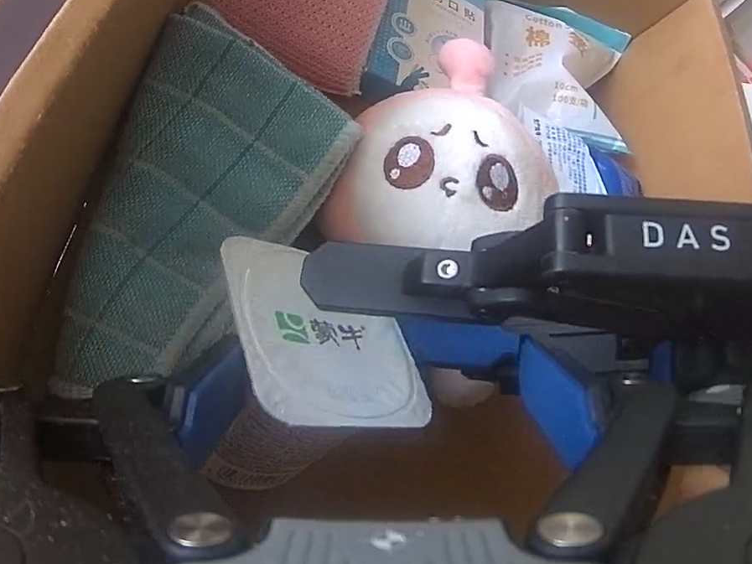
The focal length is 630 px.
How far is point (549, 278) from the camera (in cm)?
12.6
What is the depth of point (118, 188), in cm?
20.2
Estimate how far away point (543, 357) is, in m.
0.124
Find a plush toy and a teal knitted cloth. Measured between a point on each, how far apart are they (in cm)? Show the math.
Plush toy: at (443, 168), depth ≈ 22.0 cm
Teal knitted cloth: at (229, 146), depth ≈ 21.7 cm
Offset across the image ≈ 7.6 cm
Depth offset = 22.0 − 21.7 = 0.3 cm
Distance = √(offset across the image² + depth offset²) = √(7.6² + 0.3²) = 7.6 cm
